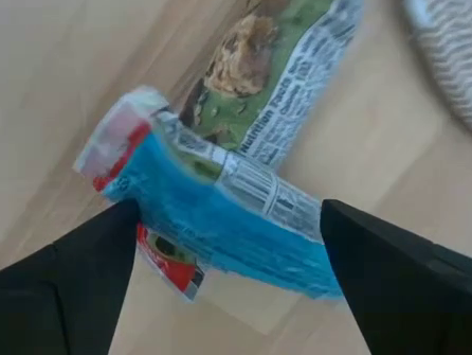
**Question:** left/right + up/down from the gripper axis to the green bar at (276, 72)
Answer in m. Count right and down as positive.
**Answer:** [0.017, -0.044]

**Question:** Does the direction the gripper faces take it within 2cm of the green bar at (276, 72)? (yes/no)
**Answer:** no

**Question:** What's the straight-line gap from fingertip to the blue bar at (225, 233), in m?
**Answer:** 0.009

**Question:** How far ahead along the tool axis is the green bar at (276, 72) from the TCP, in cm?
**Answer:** 2.1

